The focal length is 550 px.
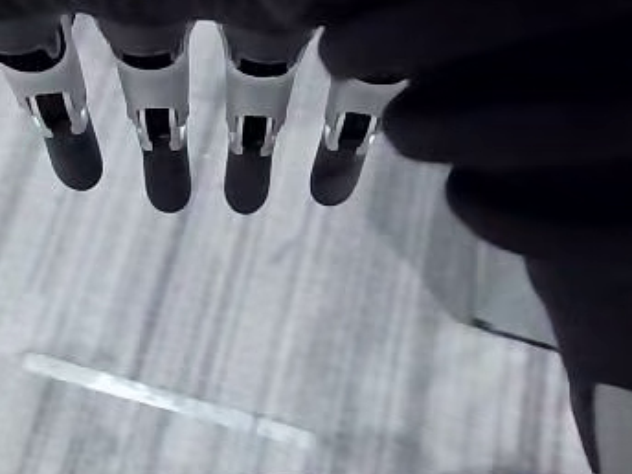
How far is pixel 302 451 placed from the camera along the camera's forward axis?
56.5cm

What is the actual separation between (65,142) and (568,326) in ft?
0.419

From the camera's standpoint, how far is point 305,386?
592mm

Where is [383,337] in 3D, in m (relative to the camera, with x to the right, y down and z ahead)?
(0.075, 0.115, 0.631)

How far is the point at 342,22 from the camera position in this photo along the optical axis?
68mm

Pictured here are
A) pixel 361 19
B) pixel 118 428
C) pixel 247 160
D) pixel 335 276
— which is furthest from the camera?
pixel 335 276

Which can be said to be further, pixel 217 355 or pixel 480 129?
pixel 217 355

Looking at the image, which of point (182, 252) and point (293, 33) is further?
point (182, 252)

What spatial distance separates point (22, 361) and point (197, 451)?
20.4 cm

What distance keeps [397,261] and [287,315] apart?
151 millimetres

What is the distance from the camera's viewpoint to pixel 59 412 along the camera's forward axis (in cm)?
53.1

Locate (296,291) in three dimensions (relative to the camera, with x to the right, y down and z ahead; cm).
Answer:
(-2.4, 6.3, 63.0)

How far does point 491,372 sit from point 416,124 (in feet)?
2.010

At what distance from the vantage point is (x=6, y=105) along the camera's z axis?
0.640 metres

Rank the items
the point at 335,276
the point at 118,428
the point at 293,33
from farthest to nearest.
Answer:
the point at 335,276 > the point at 118,428 > the point at 293,33

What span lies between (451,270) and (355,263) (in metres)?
0.118

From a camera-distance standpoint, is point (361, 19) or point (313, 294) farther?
point (313, 294)

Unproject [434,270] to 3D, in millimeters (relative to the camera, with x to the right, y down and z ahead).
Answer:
(140, 42, 675)

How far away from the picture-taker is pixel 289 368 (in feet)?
1.955

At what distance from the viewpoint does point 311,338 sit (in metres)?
0.613

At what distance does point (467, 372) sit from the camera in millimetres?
636

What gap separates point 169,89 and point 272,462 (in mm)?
493

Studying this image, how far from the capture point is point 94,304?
579mm
